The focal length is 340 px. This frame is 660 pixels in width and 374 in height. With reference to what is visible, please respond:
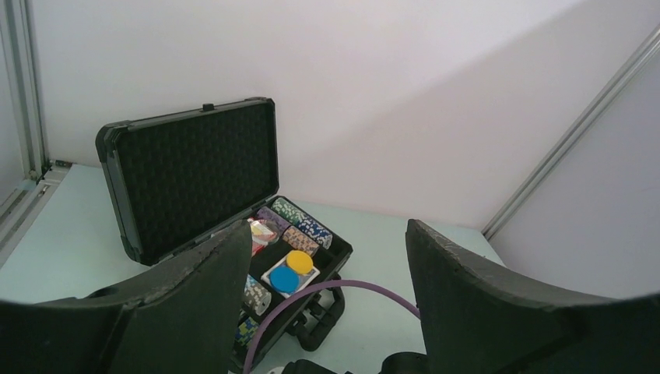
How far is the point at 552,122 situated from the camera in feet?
2.827

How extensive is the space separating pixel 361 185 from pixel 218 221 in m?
0.388

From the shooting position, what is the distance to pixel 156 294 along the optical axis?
0.239ft

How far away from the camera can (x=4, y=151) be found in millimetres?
566

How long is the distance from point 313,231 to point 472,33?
51.5 centimetres

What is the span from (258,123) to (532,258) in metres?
0.838

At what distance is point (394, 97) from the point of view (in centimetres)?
73.3

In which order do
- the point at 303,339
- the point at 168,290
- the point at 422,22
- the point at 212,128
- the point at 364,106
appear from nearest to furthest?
the point at 168,290 < the point at 303,339 < the point at 212,128 < the point at 422,22 < the point at 364,106

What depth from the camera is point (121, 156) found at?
43.8cm

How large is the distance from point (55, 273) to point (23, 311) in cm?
59.8

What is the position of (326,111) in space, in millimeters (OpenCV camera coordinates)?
(-11, -167, 724)

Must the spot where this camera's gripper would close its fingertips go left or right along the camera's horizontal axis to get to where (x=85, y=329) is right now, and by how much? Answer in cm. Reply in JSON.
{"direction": "left", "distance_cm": 3.6}

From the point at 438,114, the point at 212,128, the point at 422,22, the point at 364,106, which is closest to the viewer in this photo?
the point at 212,128

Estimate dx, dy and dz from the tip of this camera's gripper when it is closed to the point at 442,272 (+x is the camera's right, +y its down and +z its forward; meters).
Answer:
(0.035, 0.008, -0.049)

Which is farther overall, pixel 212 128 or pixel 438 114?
pixel 438 114

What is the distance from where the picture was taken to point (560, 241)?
34.74 inches

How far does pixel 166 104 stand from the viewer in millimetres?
651

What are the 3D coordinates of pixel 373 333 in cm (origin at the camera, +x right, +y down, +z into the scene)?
(7.9, 27.0, 62.2)

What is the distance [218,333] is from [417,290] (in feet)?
0.243

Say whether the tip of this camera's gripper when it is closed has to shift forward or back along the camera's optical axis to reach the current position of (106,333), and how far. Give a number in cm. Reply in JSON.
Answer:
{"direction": "back", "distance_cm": 9.5}

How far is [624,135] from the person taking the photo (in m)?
0.786

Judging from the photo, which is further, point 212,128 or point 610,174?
point 610,174

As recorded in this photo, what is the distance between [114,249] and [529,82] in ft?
3.028

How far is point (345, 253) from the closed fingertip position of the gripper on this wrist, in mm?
545

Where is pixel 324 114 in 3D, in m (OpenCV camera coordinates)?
(-0.015, -0.160, 0.729)

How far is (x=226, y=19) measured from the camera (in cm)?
57.9
